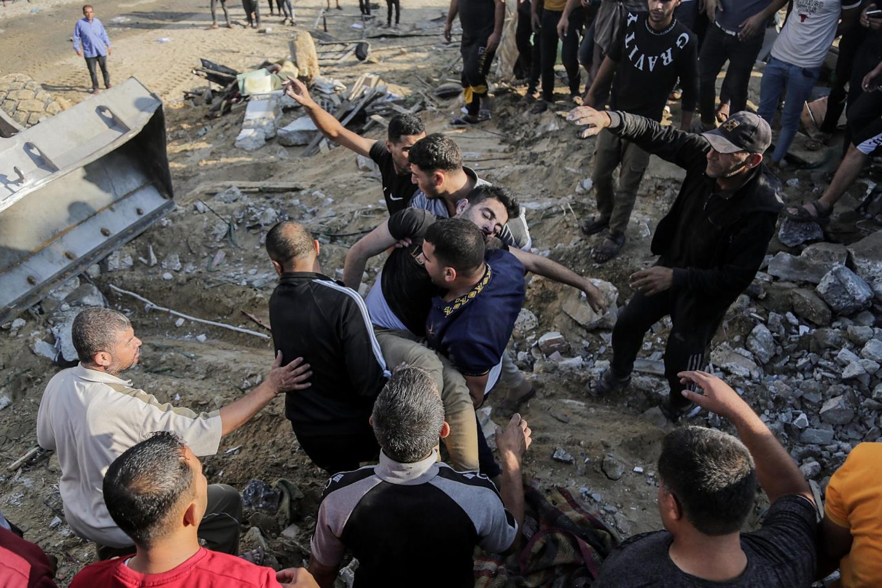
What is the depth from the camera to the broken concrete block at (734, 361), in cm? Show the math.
Opposite edges: (712, 354), (762, 370)
Actual span parallel to the image plane ≈ 39.1 cm
Apparent span = √((762 − 712)² + (370 − 354)²) = 52 px
Focal length ≈ 620 px
Depth = focal length × actual span / apparent span = 620 × 39.1 / 52 = 466.2 cm
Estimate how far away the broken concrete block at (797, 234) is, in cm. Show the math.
Opposite edges: (778, 230), (823, 238)
Actual span parallel to the image plane ≈ 39.0 cm
Apparent span = √((823 − 778)² + (238 − 230)²) = 46 px
Depth = focal length × actual span / apparent span = 620 × 39.0 / 46 = 525.7 cm
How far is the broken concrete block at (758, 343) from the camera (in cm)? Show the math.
Opposite edges: (751, 331), (774, 355)
Actual span parallel to the image plane ≈ 25.7 cm
Apparent span = √((774 − 751)² + (355 − 331)²) = 33 px
Depth = focal length × actual span / apparent span = 620 × 25.7 / 33 = 482.8 cm
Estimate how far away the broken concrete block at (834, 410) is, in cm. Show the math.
Opposite edges: (819, 411), (854, 411)
Actual span parallel to the image plane ≈ 23.6 cm
Apparent span = 854 − 819 = 35 px
Depth = focal length × actual span / apparent span = 620 × 23.6 / 35 = 418.1 cm
